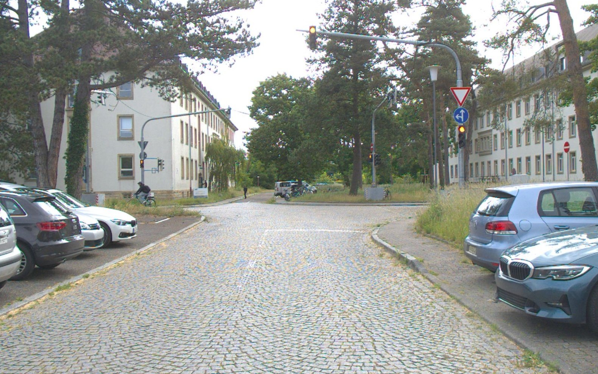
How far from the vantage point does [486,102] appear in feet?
86.1

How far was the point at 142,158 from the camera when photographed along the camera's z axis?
47382 millimetres

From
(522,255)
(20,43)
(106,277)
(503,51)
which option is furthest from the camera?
(503,51)

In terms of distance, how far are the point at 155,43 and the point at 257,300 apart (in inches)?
745

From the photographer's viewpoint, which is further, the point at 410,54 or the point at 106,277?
the point at 410,54

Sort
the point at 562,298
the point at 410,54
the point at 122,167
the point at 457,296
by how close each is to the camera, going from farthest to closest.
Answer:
the point at 122,167 > the point at 410,54 > the point at 457,296 > the point at 562,298

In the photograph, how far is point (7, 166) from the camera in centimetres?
5642

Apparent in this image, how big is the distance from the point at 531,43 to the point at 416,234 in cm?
1249

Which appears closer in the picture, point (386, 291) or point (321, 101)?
point (386, 291)

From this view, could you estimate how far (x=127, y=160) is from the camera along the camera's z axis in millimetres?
59613

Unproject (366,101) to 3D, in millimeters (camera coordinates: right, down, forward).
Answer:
(5760, -6905, 52017)

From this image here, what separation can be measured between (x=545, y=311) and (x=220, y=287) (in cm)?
487

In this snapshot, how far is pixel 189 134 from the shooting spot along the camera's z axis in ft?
217

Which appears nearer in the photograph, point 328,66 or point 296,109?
point 328,66

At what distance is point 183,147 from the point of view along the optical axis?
62.7 m

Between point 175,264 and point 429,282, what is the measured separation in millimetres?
5155

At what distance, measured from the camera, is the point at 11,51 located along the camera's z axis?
76.4ft

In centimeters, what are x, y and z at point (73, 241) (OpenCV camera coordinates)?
(-395, 91, 1082)

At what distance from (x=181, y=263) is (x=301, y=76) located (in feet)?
139

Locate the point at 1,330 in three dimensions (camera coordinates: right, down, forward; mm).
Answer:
(-3408, 1559, 7105)

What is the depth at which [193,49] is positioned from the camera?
25673mm

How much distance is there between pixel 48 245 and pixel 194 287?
2885mm

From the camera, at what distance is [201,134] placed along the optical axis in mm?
75662
